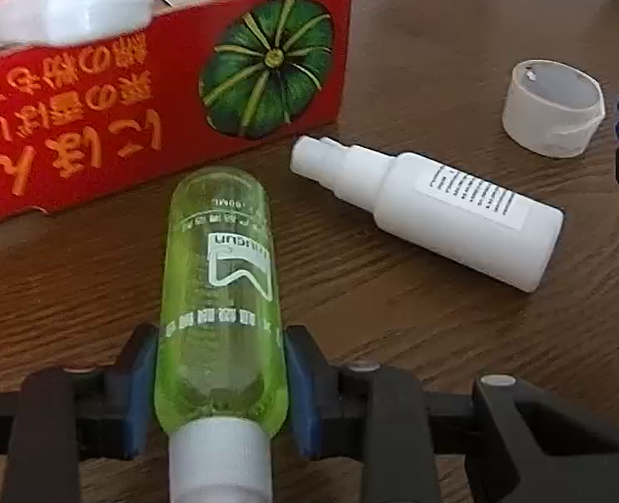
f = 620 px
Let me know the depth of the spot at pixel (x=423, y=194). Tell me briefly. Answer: Along the camera's viewing axis, the spot at pixel (x=423, y=194) is 20 cm out.
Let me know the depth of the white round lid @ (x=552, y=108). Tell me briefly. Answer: Along the camera's viewing axis, the white round lid @ (x=552, y=108) is 24 cm out.
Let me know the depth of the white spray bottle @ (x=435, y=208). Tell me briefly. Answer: Along the camera's viewing axis, the white spray bottle @ (x=435, y=208) is 20 cm out.
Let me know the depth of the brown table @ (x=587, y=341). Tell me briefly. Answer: Along the camera's viewing axis, the brown table @ (x=587, y=341) is 19 cm out.
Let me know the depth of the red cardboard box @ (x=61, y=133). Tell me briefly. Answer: Along the camera's viewing axis, the red cardboard box @ (x=61, y=133) is 19 cm out.
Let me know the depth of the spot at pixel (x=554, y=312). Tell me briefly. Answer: Along the camera's viewing axis, the spot at pixel (x=554, y=312) is 20 cm out.
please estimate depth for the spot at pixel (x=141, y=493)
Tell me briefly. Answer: Relative to the camera, the spot at pixel (x=141, y=493) sits at a depth of 15 cm.
